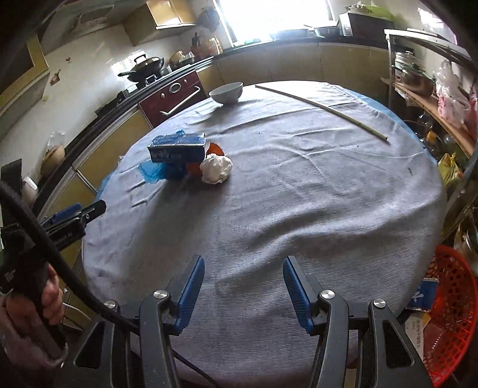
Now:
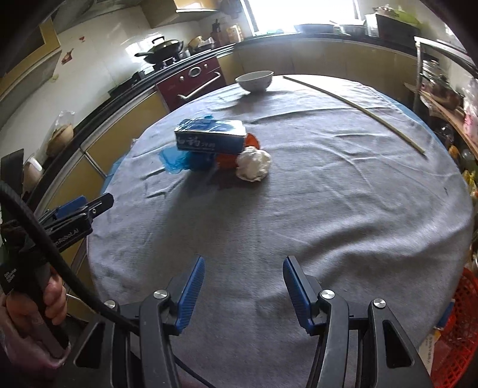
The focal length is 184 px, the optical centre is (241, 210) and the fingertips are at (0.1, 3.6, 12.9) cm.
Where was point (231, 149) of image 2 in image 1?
[195, 158]
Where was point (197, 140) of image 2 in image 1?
[166, 152]
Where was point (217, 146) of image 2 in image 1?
[183, 157]
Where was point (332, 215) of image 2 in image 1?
[283, 205]
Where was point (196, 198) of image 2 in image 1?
[171, 203]
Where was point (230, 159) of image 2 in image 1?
[196, 166]
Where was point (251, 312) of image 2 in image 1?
[211, 292]
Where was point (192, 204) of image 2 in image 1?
[167, 208]
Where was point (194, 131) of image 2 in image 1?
[162, 145]
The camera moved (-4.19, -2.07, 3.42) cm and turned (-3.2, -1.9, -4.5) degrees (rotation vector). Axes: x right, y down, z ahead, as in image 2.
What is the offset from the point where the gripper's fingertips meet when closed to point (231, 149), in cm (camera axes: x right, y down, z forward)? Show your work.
In image 1: (195, 158)
Lens distortion: too large to triangulate
Depth ≈ 22.6 cm
Right of the camera ≈ -1.3 cm
Down from the camera ≈ -7.9 cm
Offset = (right, down, depth) − fingertips = (-1.3, -7.9, 22.6) − (0.1, 3.6, 12.9) = (-1.4, -11.5, 9.7) cm
Between the fingers? no
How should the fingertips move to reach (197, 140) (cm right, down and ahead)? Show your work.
In image 1: (166, 152)
Lens distortion: too large to triangulate
Depth ≈ 21.5 cm
Right of the camera ≈ -5.6 cm
Down from the camera ≈ -8.9 cm
Offset = (right, down, depth) − fingertips = (-5.6, -8.9, 21.5) − (0.1, 3.6, 12.9) = (-5.7, -12.5, 8.6) cm
Between the fingers? no
